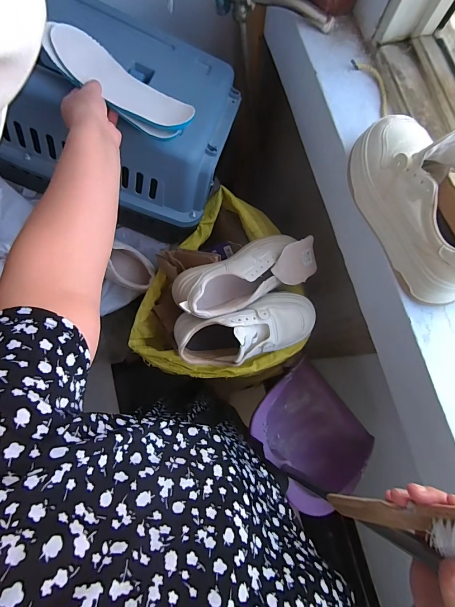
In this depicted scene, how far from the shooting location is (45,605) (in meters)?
0.159

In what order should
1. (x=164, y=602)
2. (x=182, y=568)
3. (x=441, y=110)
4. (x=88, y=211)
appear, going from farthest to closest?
(x=441, y=110) → (x=88, y=211) → (x=182, y=568) → (x=164, y=602)

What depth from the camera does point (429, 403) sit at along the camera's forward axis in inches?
16.84

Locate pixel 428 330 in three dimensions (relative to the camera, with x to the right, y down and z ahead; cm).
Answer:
(26.6, 3.6, 42.5)

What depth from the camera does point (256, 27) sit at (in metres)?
0.654

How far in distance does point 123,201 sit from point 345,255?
0.413 m

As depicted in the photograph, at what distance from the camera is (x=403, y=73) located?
1.587ft

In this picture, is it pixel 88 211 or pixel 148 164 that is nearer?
pixel 88 211

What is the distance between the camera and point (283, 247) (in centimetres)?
54.4

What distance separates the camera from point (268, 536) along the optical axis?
301 mm

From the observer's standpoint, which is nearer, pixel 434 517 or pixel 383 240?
pixel 434 517

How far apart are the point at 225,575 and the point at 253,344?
33.6 centimetres

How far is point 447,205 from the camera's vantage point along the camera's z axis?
0.419m

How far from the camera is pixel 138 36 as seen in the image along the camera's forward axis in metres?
0.552

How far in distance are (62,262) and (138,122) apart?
0.249 metres

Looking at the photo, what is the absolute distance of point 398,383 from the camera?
1.611 ft

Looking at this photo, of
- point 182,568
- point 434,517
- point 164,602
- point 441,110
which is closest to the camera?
point 164,602

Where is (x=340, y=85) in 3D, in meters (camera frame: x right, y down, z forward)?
(0.176, -0.339, 0.499)

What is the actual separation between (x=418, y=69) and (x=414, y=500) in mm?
566

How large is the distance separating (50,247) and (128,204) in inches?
12.50

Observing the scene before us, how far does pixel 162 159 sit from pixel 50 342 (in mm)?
375

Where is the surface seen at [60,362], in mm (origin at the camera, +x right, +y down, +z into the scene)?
(-135, 47, 258)

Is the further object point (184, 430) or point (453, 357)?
point (453, 357)
